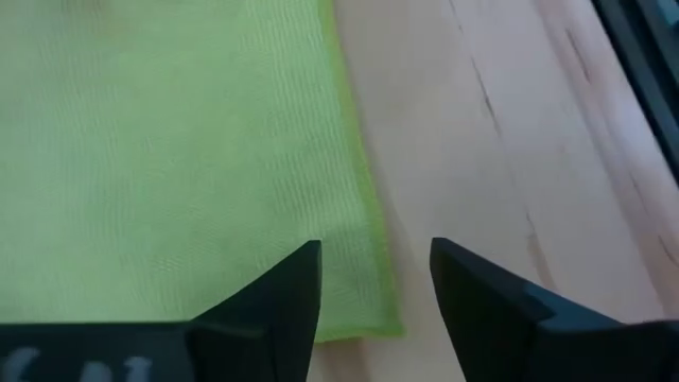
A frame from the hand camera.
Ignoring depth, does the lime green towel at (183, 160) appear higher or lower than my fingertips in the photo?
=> higher
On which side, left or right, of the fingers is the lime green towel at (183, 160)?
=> left
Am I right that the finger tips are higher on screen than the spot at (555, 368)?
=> yes
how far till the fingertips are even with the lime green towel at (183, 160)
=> approximately 0.03 metres
